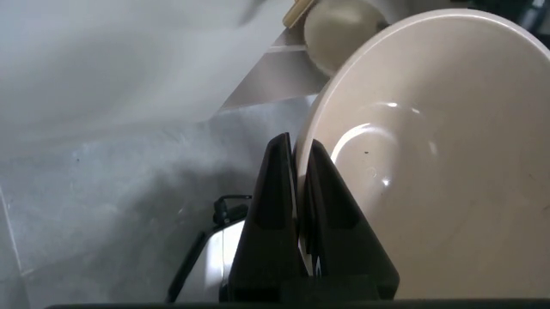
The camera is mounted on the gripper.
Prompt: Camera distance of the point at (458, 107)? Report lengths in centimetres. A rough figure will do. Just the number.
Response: 16

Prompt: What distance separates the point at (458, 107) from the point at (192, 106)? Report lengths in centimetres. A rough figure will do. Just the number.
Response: 42

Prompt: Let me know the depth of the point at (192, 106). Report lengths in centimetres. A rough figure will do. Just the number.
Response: 49

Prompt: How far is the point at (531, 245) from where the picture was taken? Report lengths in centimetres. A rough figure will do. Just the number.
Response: 14

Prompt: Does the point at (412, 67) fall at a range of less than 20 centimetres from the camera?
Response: Yes

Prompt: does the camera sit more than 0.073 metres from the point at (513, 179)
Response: Yes

